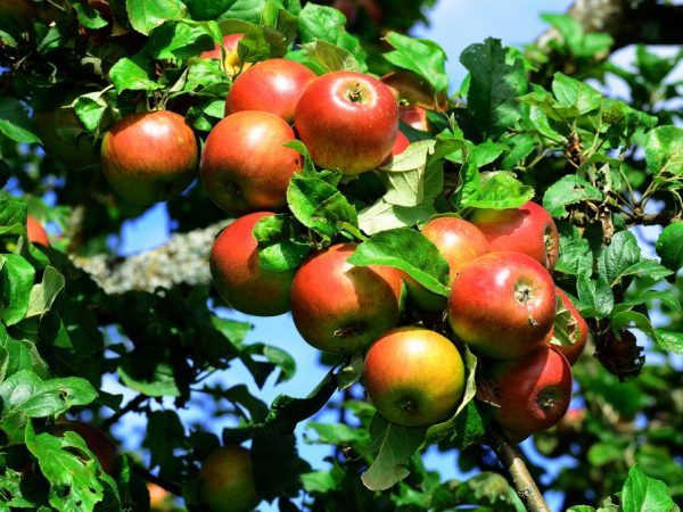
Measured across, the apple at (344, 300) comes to 7.1 centimetres.
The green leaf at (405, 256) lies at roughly 95.6 centimetres from the camera.
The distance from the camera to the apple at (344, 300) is 96.4 centimetres.
